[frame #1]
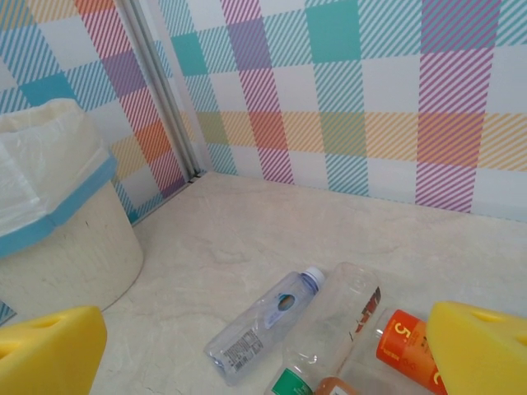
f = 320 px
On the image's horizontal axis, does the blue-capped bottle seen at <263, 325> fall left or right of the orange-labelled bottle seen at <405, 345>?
left

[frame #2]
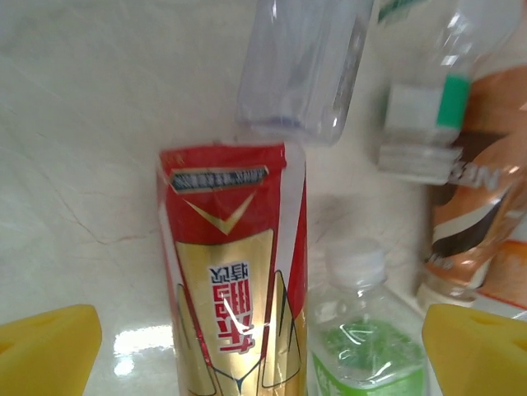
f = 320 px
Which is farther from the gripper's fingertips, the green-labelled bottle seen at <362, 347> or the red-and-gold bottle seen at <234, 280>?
the green-labelled bottle

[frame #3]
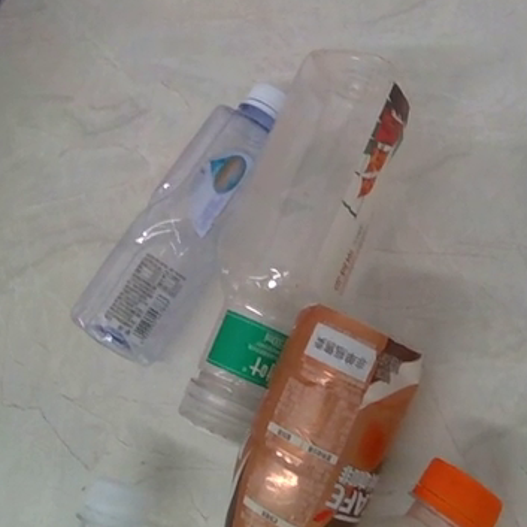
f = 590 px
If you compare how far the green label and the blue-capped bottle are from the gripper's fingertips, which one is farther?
the blue-capped bottle

